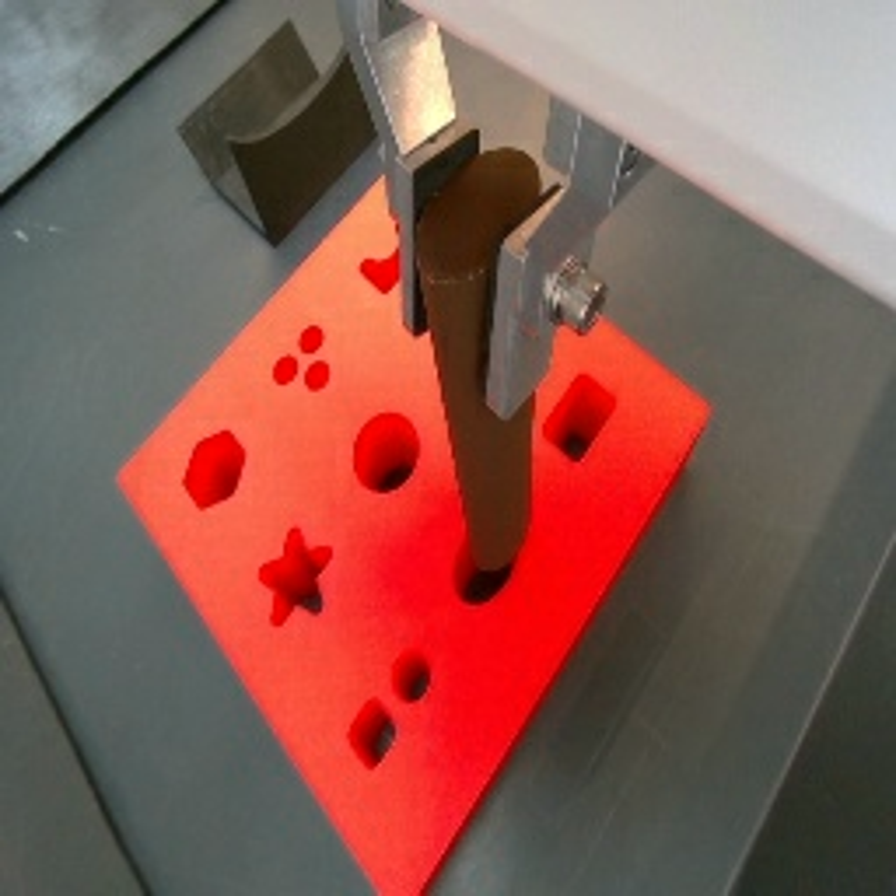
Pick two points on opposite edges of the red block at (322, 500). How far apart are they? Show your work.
True span ≈ 23.5 cm
Edges: (176, 410), (568, 653)
Span in pixels = √((568 − 176)² + (653 − 410)²) = 461 px
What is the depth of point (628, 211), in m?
0.385
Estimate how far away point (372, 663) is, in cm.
25.2
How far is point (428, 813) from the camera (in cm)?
22.8
